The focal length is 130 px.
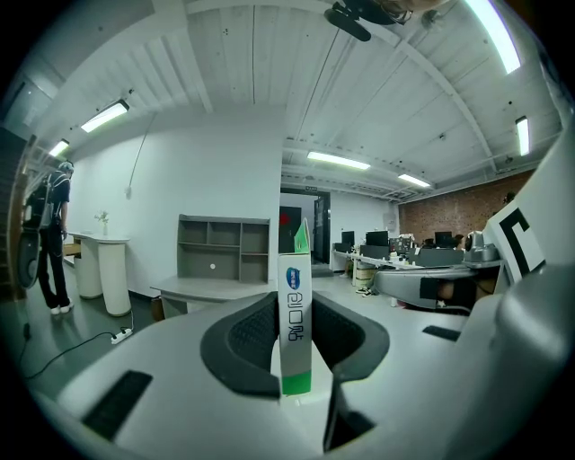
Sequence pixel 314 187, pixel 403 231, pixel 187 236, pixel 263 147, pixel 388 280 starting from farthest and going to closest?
pixel 403 231
pixel 314 187
pixel 263 147
pixel 187 236
pixel 388 280

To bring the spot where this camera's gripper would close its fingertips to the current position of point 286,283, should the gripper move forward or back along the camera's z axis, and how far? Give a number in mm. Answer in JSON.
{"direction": "back", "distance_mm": 20}

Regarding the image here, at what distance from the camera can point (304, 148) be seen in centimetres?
212.9

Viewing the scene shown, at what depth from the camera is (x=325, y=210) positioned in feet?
13.895

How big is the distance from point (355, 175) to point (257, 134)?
2.750m

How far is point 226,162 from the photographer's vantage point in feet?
4.102

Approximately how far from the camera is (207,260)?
1188 millimetres

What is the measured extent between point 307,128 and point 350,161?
86.4 centimetres

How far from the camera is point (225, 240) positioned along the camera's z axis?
1.226 meters

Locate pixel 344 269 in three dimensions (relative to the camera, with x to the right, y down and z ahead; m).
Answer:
(1.789, 1.307, 4.010)

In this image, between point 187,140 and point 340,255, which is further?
point 340,255

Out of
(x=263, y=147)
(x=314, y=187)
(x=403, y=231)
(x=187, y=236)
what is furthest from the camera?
(x=403, y=231)

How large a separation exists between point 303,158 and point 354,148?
1.044 metres

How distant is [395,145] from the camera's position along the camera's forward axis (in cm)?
190.1

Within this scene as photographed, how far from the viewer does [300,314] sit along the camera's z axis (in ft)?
0.279

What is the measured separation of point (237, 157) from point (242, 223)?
709 mm

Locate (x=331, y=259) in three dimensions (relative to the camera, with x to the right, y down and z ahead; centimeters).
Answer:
(133.7, 97.5, 404.0)

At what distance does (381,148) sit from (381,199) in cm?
298.7

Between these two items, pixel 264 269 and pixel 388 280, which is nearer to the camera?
pixel 388 280

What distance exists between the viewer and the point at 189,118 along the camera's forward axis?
1.181m

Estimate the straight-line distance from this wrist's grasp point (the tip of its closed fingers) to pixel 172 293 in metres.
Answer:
1.110

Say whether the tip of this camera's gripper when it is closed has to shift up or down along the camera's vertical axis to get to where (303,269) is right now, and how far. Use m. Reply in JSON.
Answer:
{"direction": "up", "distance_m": 0.025}

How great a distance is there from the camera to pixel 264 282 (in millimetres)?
1198

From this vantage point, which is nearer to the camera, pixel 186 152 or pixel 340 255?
pixel 186 152

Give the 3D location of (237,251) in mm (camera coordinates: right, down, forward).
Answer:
(-478, 223, 1241)

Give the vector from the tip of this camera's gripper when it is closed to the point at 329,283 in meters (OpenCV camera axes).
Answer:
(1.019, 1.330, 3.044)

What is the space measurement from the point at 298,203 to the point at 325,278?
9.331ft
